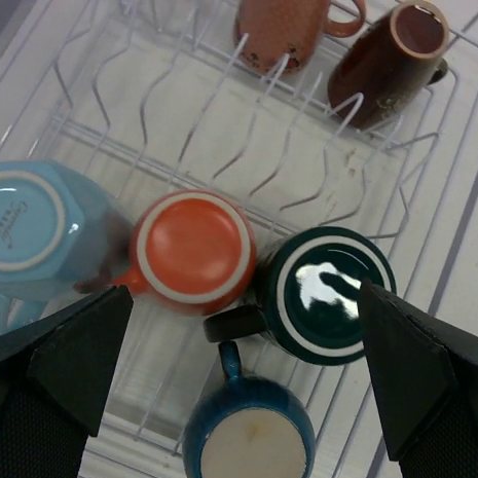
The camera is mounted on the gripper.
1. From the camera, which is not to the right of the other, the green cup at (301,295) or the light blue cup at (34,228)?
the light blue cup
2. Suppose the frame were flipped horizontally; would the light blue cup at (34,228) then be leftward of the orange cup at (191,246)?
no
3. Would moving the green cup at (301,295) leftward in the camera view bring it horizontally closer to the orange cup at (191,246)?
yes
